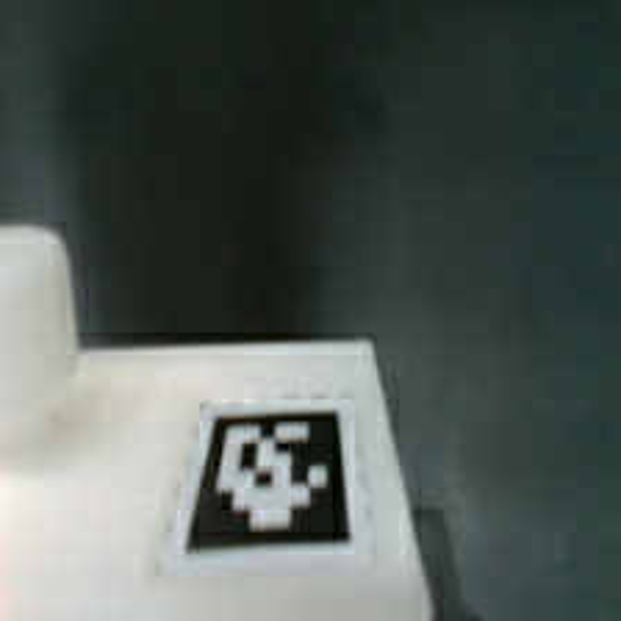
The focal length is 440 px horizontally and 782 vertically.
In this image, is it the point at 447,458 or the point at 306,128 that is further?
the point at 447,458

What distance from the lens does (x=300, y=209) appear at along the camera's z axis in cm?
12.7

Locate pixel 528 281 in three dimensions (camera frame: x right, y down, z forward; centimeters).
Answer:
(6.4, -0.4, 13.3)

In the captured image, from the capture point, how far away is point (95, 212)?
0.414 feet

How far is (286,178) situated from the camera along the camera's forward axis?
0.411 ft

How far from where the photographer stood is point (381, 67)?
0.120m

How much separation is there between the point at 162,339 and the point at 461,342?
0.092 m

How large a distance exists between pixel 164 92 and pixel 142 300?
35 millimetres

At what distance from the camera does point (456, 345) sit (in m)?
0.136

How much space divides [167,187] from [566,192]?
0.378ft

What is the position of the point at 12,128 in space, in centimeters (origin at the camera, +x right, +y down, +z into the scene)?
(-8.4, -2.8, 12.1)

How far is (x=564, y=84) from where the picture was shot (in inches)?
4.80

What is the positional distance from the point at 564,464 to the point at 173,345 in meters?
0.128

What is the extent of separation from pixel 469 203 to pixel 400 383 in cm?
3.7

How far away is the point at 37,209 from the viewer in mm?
126

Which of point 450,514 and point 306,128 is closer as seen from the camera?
point 306,128

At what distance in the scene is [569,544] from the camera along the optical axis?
0.496 feet

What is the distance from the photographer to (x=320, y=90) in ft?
0.397

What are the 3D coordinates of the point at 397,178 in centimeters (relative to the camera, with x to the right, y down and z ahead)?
(2.4, -2.1, 12.6)
